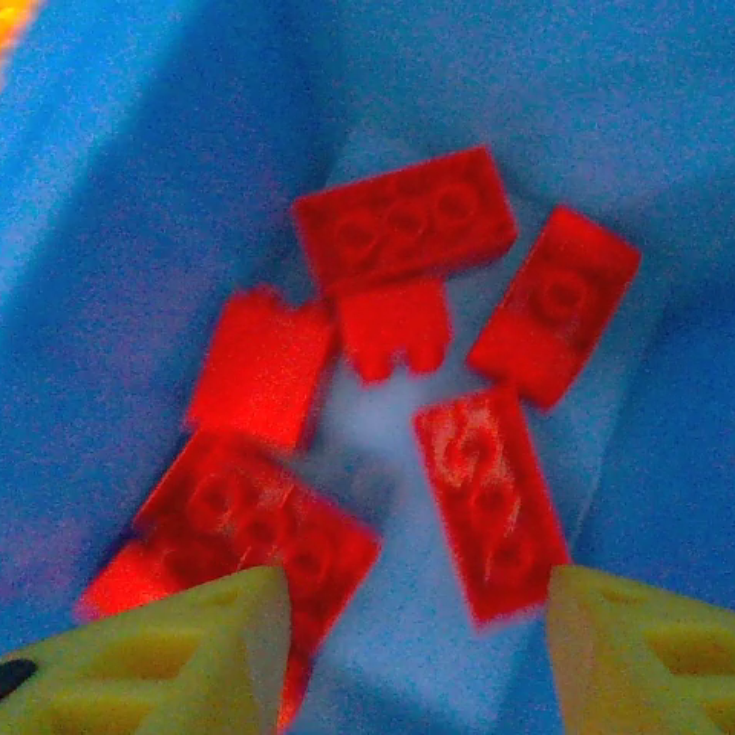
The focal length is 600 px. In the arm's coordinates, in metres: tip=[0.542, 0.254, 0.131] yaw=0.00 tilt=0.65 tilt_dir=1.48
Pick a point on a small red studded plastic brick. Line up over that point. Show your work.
Small red studded plastic brick: at (539, 337)
Spot straight below the gripper: (396, 540)
Gap right in the picture ≈ 0.043 m
Gap up in the picture ≈ 0.061 m
Picture right, in the arm's axes = (cos(yaw), sin(yaw)) = (cos(0.00), sin(0.00)) = (1.000, 0.000)
Picture up, in the arm's axes = (-sin(yaw), cos(yaw)) = (0.000, 1.000)
Move = gap right × picture right + gap up × picture up = 0.043 × (1.000, 0.000) + 0.061 × (0.000, 1.000) = (0.043, 0.061) m
Goal = tip + move = (0.542, 0.254) + (0.043, 0.061) = (0.585, 0.315) m
Distance to move = √(0.043² + 0.061²) = 0.075 m
Lined up already (within 0.02 m)? 0.075 ≥ 0.02, so no
